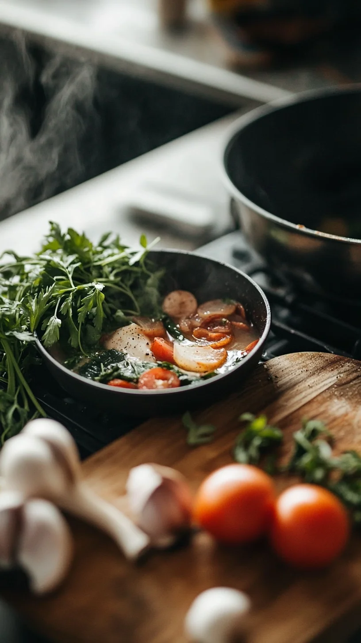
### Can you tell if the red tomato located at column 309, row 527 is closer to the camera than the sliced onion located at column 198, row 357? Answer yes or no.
Yes.

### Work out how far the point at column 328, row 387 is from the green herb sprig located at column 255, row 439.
About 11.4 cm.

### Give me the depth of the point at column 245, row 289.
About 101.1 cm.

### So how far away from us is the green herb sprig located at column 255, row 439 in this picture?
About 85.8 cm.

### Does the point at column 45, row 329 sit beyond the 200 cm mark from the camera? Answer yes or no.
No.

